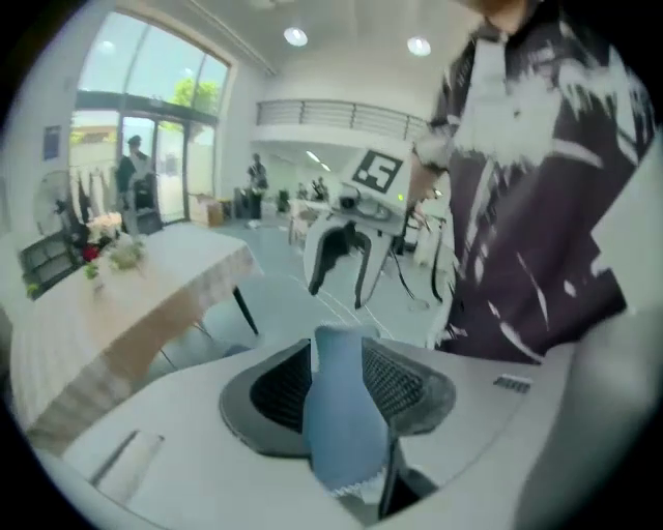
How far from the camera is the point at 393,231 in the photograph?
7.43 inches

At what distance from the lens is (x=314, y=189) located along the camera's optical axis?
512.4 centimetres

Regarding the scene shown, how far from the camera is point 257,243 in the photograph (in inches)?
107.29

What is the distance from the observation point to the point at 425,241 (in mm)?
3180

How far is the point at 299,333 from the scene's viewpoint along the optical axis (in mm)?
1252

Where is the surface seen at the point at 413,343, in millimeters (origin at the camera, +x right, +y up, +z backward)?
(777, -743, -1288)

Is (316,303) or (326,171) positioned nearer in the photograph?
(316,303)

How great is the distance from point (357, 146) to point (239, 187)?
11.783 feet

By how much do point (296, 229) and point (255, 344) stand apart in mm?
2173

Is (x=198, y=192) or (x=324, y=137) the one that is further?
(x=324, y=137)

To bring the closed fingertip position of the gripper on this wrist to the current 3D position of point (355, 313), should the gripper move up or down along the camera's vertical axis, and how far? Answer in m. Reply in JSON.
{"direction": "down", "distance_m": 0.454}

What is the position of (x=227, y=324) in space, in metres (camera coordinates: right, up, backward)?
(-0.905, -0.524, -1.172)

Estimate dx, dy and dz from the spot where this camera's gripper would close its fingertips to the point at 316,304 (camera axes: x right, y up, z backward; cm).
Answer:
(-16.4, -37.0, -149.7)

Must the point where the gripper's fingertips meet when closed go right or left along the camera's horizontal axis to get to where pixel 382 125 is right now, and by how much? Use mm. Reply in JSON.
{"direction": "right", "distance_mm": 1399}

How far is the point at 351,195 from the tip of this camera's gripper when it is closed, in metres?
0.161

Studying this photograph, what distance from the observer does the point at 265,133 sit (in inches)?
149.66

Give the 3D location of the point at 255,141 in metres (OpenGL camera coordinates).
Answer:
(-2.455, 3.998, -3.998)

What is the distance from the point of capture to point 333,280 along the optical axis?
6.831ft

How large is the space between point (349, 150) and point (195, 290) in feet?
16.477

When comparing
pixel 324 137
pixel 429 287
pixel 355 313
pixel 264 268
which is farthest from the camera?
pixel 324 137

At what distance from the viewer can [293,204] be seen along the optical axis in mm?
2604

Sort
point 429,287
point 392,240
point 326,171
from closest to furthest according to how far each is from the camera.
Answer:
point 392,240
point 429,287
point 326,171

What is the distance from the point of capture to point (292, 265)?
223.8 centimetres

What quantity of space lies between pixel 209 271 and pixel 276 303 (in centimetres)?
104.9

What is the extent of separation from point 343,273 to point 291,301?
95.6 cm

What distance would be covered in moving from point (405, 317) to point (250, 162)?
18.925 feet

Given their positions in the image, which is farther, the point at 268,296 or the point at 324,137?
the point at 324,137
